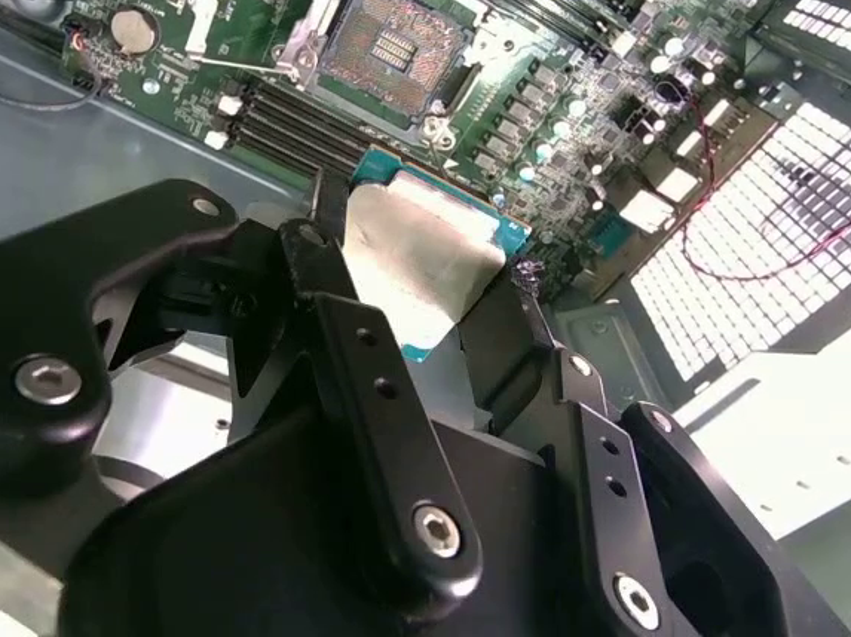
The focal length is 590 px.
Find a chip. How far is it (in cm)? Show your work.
Location: (395, 49)
Opposite edges: (341, 19), (446, 74)
Size in the image = √((446 - 341)² + (74 - 19)²) = 119 px
Real size ≈ 5.7 cm
Distance = focal length · real size / size in the image = 590 · 5.7 / 119 = 28.3 cm
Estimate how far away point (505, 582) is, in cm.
7.0
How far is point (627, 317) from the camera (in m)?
0.302
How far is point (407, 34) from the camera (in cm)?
27.6
